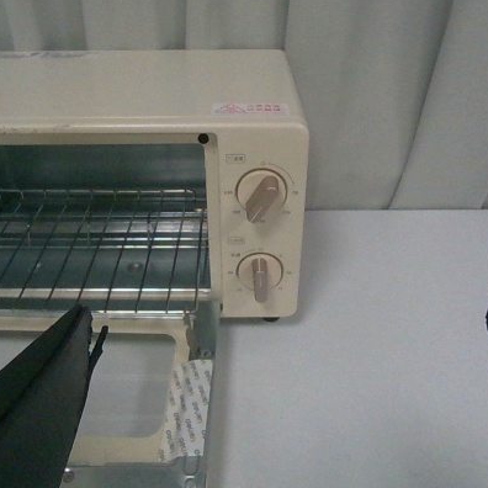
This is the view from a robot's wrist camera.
Operator: Find: distance between gripper tips and the round beige knob near <261, 191>.
(a) 0.140 meters
(b) 0.247 meters
Robot: b
